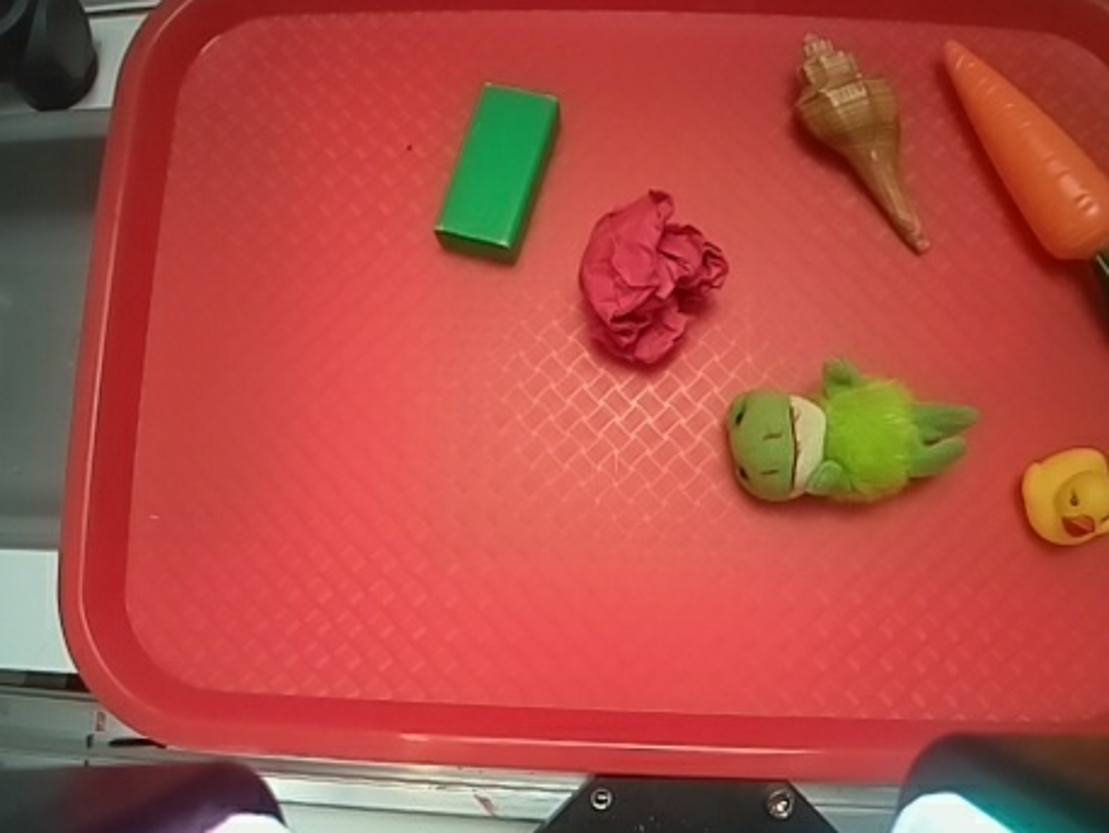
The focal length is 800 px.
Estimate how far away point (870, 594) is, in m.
0.28
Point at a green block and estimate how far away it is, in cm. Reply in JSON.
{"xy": [500, 168], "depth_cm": 27.9}
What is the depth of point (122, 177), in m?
0.29
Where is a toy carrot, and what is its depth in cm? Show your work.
Location: (1037, 151)
Edges: (1017, 202), (1087, 158)
Size in pixels = √((1087 − 1017)² + (202 − 158)²) = 83 px
Actual size ≈ 2.6 cm
Depth = focal length × actual size ÷ size in pixels = 800 × 2.6 ÷ 83 = 25.1 cm
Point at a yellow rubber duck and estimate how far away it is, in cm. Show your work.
Location: (1073, 497)
Edges: (1053, 454), (1086, 540)
Size in pixels = √((1086 − 1053)² + (540 − 454)²) = 92 px
Actual size ≈ 3.2 cm
Depth = focal length × actual size ÷ size in pixels = 800 × 3.2 ÷ 92 = 27.8 cm
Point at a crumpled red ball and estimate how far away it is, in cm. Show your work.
Location: (650, 279)
Edges: (597, 345), (680, 222)
Size in pixels = √((680 − 597)² + (345 − 222)²) = 148 px
Actual size ≈ 4.9 cm
Depth = focal length × actual size ÷ size in pixels = 800 × 4.9 ÷ 148 = 26.5 cm
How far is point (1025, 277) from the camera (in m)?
0.28
